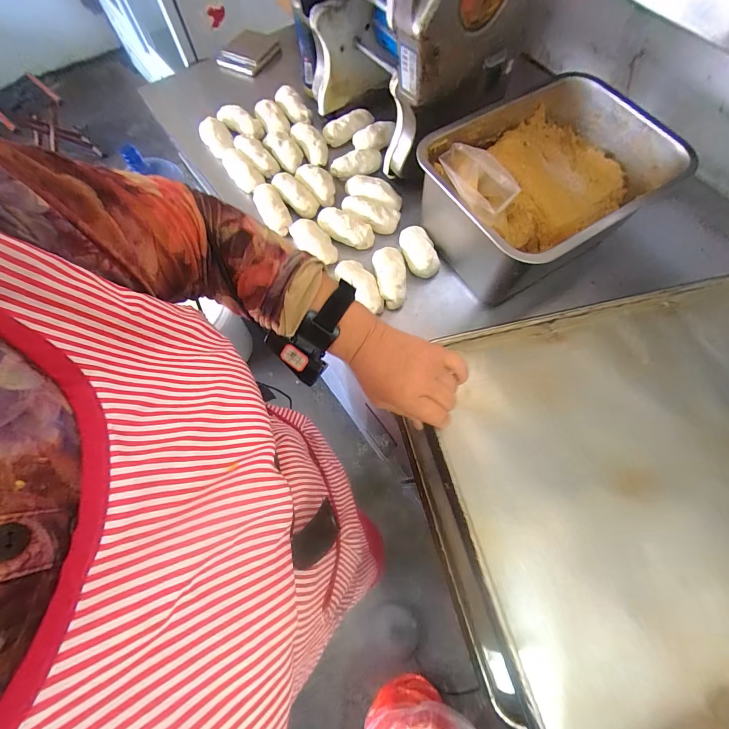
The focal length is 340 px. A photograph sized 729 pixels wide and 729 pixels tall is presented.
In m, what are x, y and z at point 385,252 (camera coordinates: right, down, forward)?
(0.035, -0.190, 0.568)

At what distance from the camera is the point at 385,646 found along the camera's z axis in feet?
3.393

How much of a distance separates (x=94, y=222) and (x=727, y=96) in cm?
103.4

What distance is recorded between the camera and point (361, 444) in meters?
1.269

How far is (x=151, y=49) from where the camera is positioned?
4.489 ft

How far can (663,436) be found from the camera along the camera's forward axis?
39.9cm

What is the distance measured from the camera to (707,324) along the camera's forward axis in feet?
1.579

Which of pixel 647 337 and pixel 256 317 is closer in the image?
pixel 256 317

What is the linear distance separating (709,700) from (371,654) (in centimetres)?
99.1

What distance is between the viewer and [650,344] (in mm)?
446

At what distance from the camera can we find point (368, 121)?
687 millimetres

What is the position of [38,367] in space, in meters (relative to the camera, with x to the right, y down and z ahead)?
(-0.148, 0.001, 0.152)

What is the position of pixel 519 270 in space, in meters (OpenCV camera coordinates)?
(0.215, -0.130, 0.464)

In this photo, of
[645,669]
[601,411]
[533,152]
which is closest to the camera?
[645,669]

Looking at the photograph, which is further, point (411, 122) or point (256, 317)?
point (411, 122)

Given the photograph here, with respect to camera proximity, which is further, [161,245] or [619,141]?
[619,141]

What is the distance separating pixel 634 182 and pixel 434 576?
1181 millimetres

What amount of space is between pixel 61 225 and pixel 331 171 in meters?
0.566

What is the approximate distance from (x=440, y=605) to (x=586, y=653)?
0.950 metres

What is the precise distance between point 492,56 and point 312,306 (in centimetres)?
55.5

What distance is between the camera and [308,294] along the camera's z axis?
0.314 metres

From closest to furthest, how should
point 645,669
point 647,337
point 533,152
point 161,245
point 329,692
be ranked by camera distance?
point 161,245 → point 645,669 → point 647,337 → point 533,152 → point 329,692

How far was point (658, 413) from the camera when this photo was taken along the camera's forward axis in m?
0.409
